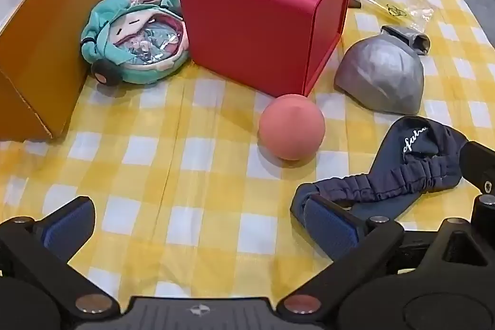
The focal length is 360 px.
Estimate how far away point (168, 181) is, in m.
0.290
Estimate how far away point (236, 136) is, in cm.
30.5
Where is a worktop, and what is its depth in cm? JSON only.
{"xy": [179, 94], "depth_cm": 33.8}
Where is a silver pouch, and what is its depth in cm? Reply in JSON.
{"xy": [381, 75], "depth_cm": 28.3}
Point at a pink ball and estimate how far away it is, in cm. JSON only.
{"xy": [291, 127], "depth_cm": 25.9}
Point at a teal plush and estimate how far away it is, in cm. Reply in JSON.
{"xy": [134, 46], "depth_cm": 35.6}
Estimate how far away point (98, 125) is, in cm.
33.5
